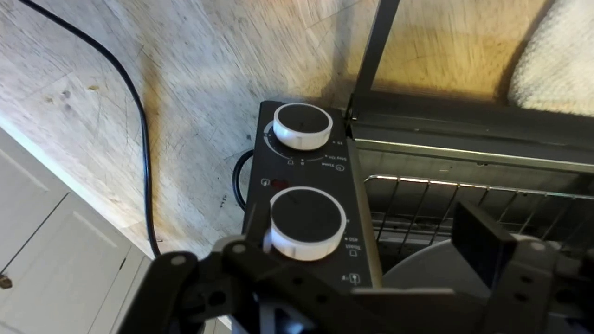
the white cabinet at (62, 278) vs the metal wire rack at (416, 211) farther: white cabinet
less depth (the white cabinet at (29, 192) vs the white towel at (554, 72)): white towel
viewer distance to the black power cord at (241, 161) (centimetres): 31.2
